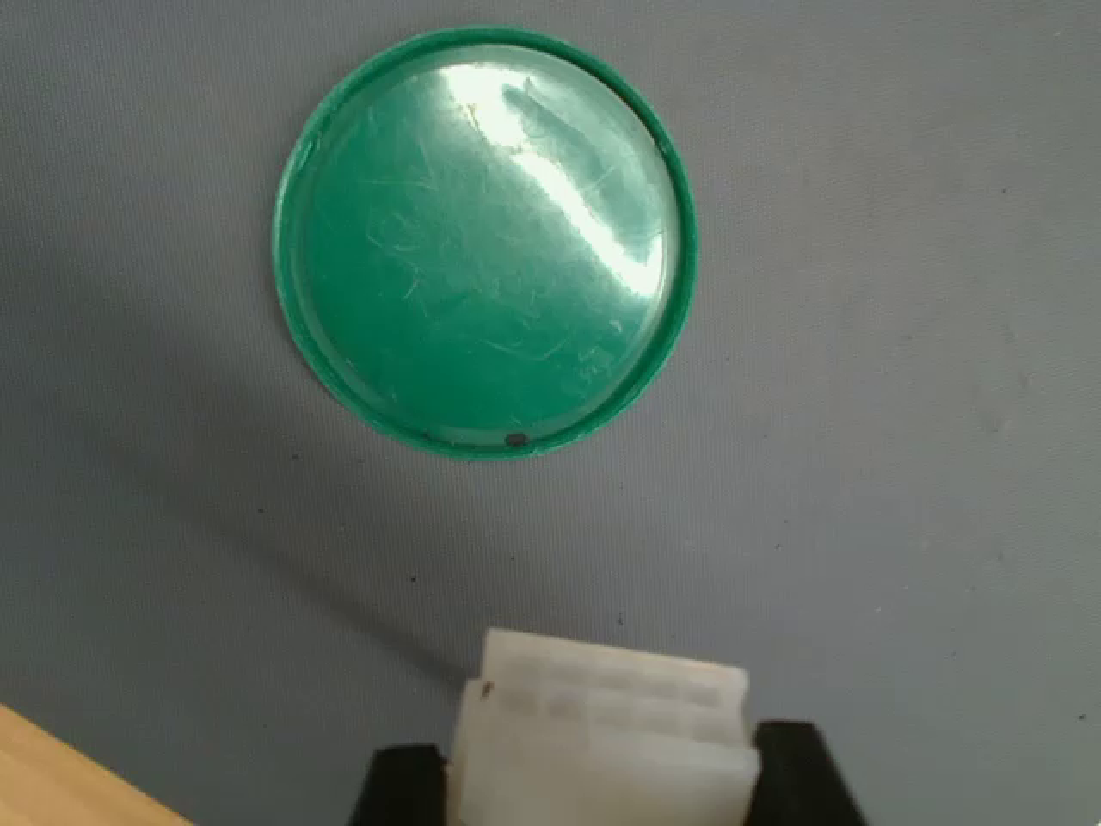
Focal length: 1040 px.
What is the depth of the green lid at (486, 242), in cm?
21.5
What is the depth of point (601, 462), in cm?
23.2
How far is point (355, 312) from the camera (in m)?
0.220
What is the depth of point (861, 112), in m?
0.220
